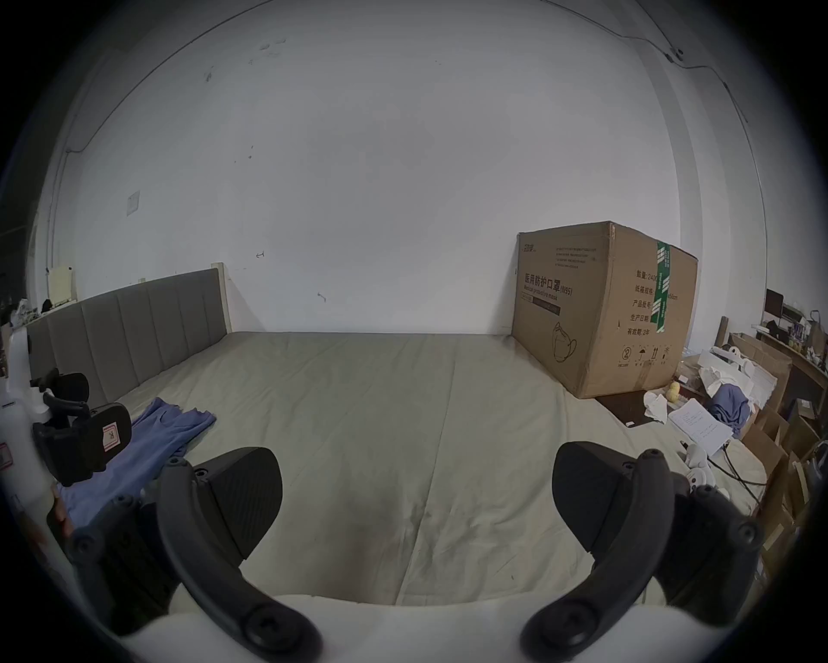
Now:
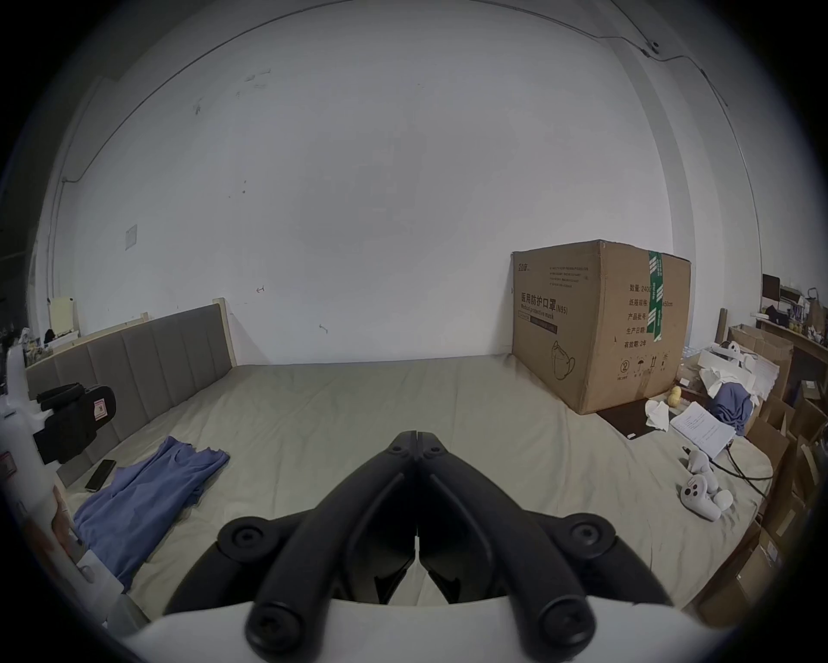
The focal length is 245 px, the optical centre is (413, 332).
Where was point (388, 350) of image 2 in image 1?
[386, 322]
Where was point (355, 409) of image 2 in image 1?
[349, 377]
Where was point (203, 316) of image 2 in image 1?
[200, 279]
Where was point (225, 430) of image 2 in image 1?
[214, 392]
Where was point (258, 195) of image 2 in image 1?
[265, 161]
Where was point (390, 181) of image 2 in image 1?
[399, 152]
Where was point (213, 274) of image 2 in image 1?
[214, 239]
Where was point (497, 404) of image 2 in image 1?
[494, 381]
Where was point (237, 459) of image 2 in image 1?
[223, 421]
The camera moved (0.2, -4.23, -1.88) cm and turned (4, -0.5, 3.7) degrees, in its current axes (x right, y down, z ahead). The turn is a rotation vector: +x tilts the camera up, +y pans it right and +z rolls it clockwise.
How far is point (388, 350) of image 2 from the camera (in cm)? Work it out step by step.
Match in image 1: (386, 322)
Lens distortion: small
Without the rotation = (386, 322) rotated by (-4, 0.5, -3.7) degrees = (388, 341)
Parallax in y = 341 - 350 = -9 px, too small to triangulate
Depth by eye ≈ 117.1 cm
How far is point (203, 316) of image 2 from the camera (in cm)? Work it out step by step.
Match in image 1: (200, 279)
Lens distortion: too large to triangulate
Depth by eye ≈ 90.3 cm
